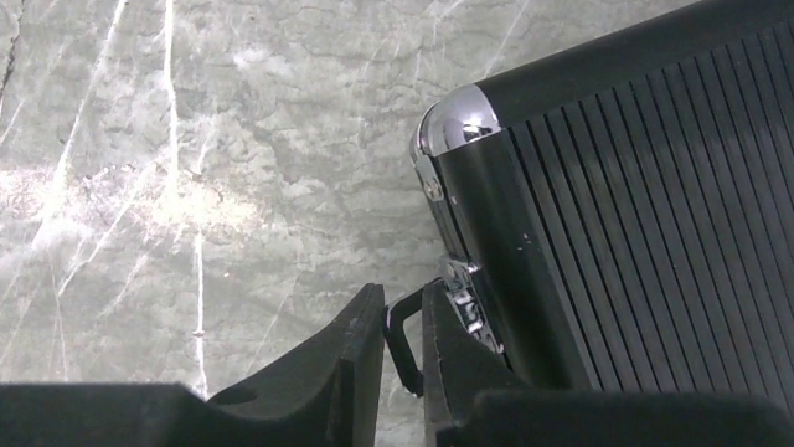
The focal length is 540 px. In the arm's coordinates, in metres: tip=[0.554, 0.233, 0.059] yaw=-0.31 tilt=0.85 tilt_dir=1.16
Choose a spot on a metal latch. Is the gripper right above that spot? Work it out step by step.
Metal latch: pixel (459, 271)
Spot straight below the gripper: (390, 275)
Error right in the picture ≈ 0.018 m
Error up in the picture ≈ 0.006 m
Picture right, in the arm's axes = (cos(yaw), sin(yaw)) = (cos(-0.31), sin(-0.31)) = (0.952, -0.305)
Picture up, in the arm's axes = (-sin(yaw), cos(yaw)) = (0.305, 0.952)
Move = error right * picture right + error up * picture up = 0.018 * (0.952, -0.305) + 0.006 * (0.305, 0.952) = (0.019, 0.000) m
Target = tip + move = (0.554, 0.233) + (0.019, 0.000) = (0.573, 0.233) m
Length of the move = sqrt(0.019^2 + 0.000^2) = 0.019 m
Lined up (within 0.02 m)? 0.019 < 0.02, so yes
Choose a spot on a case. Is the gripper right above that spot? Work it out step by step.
Case: pixel (679, 178)
Spot straight below the gripper: (390, 275)
Error right in the picture ≈ 0.074 m
Error up in the picture ≈ 0.032 m
Picture right, in the arm's axes = (cos(yaw), sin(yaw)) = (cos(-0.31), sin(-0.31)) = (0.952, -0.305)
Picture up, in the arm's axes = (-sin(yaw), cos(yaw)) = (0.305, 0.952)
Move = error right * picture right + error up * picture up = 0.074 * (0.952, -0.305) + 0.032 * (0.305, 0.952) = (0.080, 0.008) m
Target = tip + move = (0.554, 0.233) + (0.080, 0.008) = (0.634, 0.241) m
Length of the move = sqrt(0.080^2 + 0.008^2) = 0.080 m
Lined up (within 0.02 m)? 0.080 >= 0.02, so no
